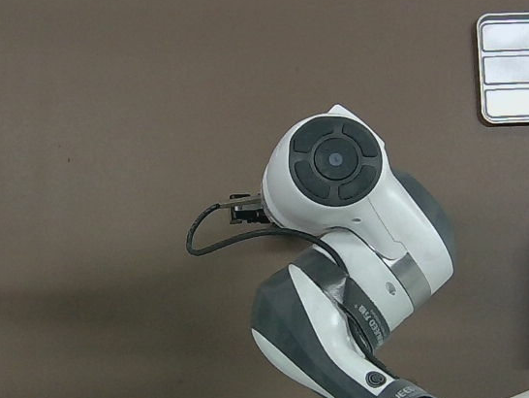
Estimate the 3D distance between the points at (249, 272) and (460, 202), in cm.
28.5
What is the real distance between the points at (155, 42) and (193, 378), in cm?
44.0
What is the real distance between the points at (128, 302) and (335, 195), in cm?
45.2
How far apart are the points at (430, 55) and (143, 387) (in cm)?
56.7
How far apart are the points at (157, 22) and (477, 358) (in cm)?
60.2
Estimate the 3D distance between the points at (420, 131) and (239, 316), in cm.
33.6
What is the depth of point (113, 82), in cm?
87.4
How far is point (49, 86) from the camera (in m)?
0.871
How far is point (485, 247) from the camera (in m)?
0.849
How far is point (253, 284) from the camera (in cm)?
84.8
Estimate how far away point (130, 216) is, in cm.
85.2
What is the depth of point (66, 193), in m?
0.853
